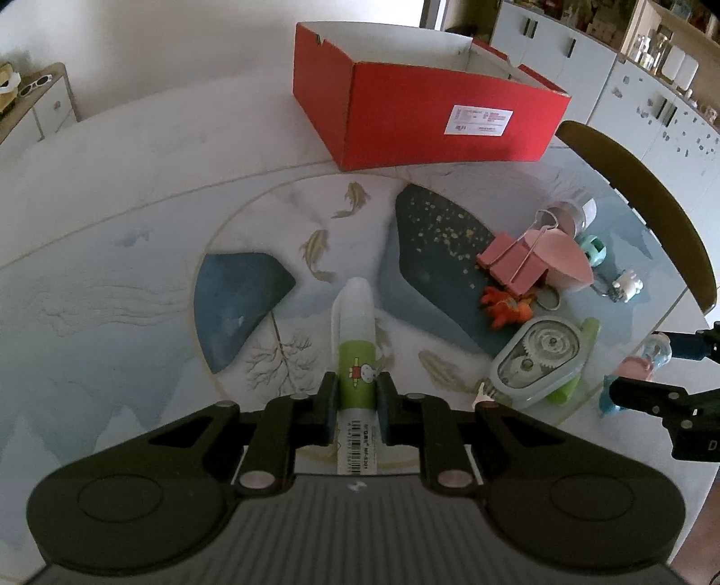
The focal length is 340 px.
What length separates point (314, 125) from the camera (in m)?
0.33

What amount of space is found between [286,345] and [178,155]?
9.64 inches

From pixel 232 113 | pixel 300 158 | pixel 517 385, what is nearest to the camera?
pixel 517 385

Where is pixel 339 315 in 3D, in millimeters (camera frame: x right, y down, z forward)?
(-8, 8, 167)

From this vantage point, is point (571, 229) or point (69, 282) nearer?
point (69, 282)

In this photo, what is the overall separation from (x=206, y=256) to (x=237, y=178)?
92mm

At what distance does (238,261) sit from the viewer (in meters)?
0.22

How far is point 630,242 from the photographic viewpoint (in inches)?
11.86

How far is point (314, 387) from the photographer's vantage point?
178mm

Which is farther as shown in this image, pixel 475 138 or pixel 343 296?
pixel 475 138

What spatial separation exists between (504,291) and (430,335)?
0.233ft

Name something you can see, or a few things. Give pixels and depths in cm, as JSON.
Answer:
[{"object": "open red box", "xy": [423, 99], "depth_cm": 24.0}, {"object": "pink binder clip", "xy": [513, 266], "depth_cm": 21.7}, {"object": "orange toy", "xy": [506, 308], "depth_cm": 20.1}]

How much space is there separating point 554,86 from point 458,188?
20.4 centimetres

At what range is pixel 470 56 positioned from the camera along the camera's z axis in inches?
15.45

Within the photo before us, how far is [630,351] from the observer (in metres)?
0.21

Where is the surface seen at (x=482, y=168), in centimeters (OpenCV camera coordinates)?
(13.5, -13.9, 32.3)

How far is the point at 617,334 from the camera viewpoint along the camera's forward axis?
22.2 centimetres

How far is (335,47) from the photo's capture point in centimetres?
22.6
